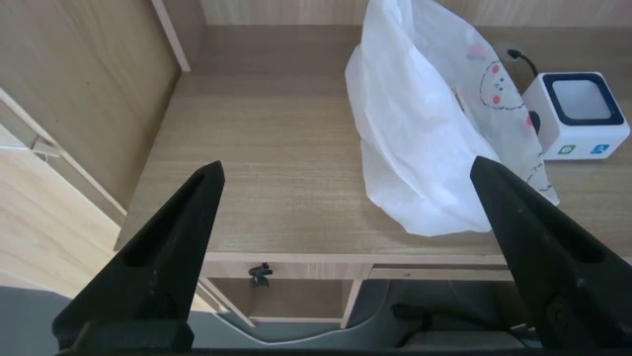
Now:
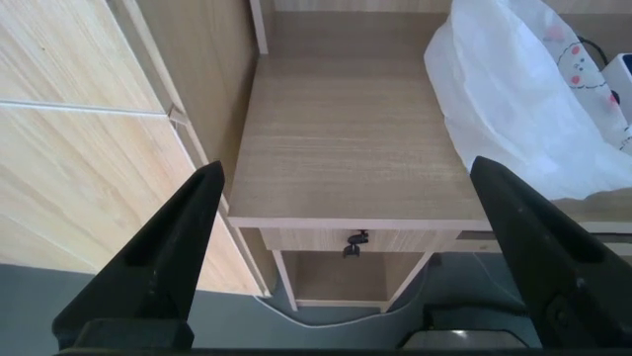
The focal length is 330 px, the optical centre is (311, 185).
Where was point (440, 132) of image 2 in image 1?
[355, 155]
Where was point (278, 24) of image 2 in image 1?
[209, 39]
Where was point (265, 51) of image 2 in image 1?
[187, 69]
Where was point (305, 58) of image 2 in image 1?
[229, 76]
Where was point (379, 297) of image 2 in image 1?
[335, 314]
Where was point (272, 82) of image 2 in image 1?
[188, 102]
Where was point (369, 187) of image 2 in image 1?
[268, 217]
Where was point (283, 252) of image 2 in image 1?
[209, 279]
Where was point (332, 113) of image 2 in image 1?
[244, 135]
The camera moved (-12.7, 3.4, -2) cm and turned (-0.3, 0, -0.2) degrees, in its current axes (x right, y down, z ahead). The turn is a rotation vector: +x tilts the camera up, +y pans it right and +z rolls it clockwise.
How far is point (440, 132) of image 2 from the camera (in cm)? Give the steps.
Same point in image 1: (355, 155)
Lens distortion: small
Corrected for the turn = (355, 155) rotated by (0.3, 0, 0.2) degrees = (355, 153)
Parallax in x = 355 - 440 = -85 px
Pixels from centre = 355 - 311 = 44 px
Depth = (focal length * move right - pixels from centre * move ahead) / parallax = (330 * (-12.7) - 44 * (-2)) / (-85) = (-4191 - (-88)) / (-85) = -4103 / (-85) = 48.3 cm
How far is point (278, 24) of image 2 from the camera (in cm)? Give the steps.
Same point in image 1: (209, 39)
Lens distortion: small
Corrected for the turn = (209, 39) rotated by (0.3, 0, 0.2) degrees = (209, 37)
Parallax in x = 209 - 278 = -69 px
Pixels from centre = 209 - 311 = -102 px
Depth = (focal length * move right - pixels from centre * move ahead) / parallax = (330 * (-12.7) - (-102) * (-2)) / (-69) = (-4191 - 204) / (-69) = -4395 / (-69) = 63.7 cm
